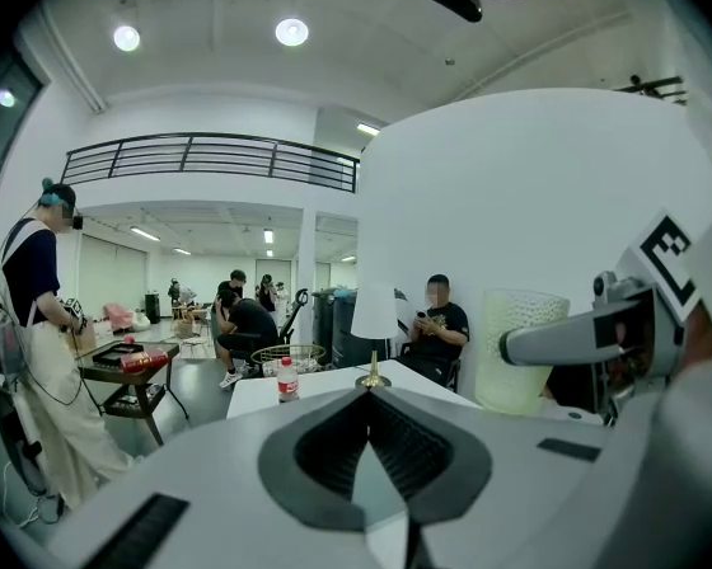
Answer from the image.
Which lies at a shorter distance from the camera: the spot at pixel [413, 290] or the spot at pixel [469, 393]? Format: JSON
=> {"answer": "spot at pixel [469, 393]"}
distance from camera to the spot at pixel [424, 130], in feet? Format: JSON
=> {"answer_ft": 6.0}
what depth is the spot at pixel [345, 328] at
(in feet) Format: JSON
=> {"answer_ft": 5.4}
